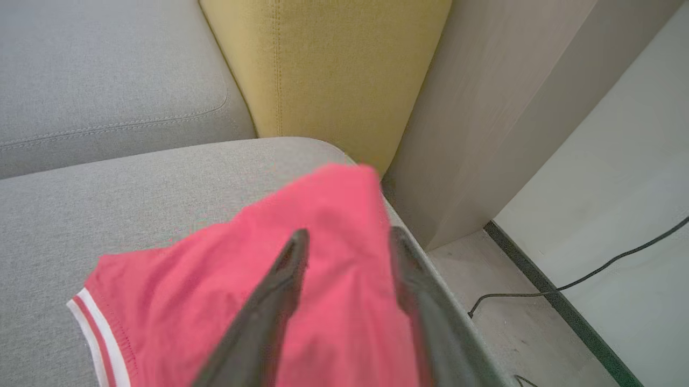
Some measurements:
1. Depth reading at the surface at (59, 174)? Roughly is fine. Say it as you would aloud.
twenty-seven centimetres
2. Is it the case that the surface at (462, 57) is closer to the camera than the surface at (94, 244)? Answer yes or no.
no
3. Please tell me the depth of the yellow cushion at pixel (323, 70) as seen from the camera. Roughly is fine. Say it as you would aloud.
thirty-eight centimetres
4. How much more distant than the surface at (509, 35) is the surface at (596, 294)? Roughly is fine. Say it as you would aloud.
twenty-four centimetres
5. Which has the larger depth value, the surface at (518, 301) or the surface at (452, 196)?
the surface at (518, 301)
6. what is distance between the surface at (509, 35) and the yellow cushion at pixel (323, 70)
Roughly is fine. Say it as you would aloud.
twenty-seven centimetres
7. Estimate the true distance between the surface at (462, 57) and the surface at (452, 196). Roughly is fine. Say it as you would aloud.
twenty-five centimetres
